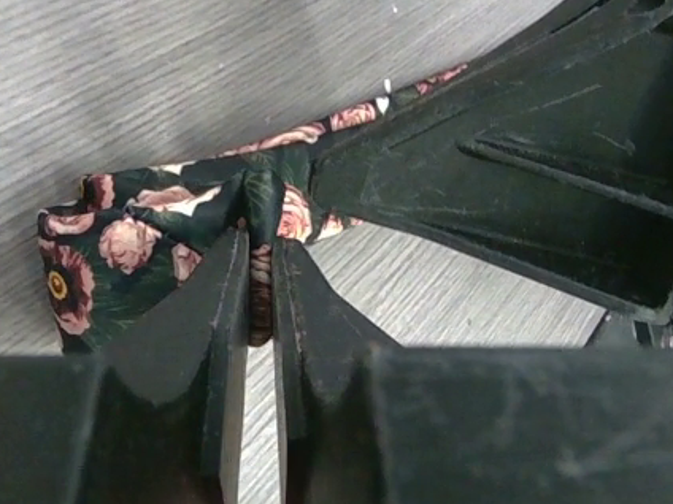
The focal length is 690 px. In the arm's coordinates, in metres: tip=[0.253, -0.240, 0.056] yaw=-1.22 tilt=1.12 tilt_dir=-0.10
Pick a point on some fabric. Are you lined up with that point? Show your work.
Fabric: at (126, 240)
Going straight down, the gripper lands at: (142, 240)
Gap right in the picture ≈ -0.023 m
Gap up in the picture ≈ 0.001 m
Picture right, in the arm's axes = (cos(yaw), sin(yaw)) = (cos(-1.22), sin(-1.22)) = (0.344, -0.939)
Picture up, in the arm's axes = (-sin(yaw), cos(yaw)) = (0.939, 0.344)
Move = gap right · picture right + gap up · picture up = -0.023 · (0.344, -0.939) + 0.001 · (0.939, 0.344) = (-0.007, 0.022) m
New position = tip + move = (0.253, -0.240) + (-0.007, 0.022) = (0.246, -0.218) m
Distance to move = √((-0.007)² + 0.022²) = 0.023 m
Lined up (within 0.02 m)? 0.023 ≥ 0.02, so no
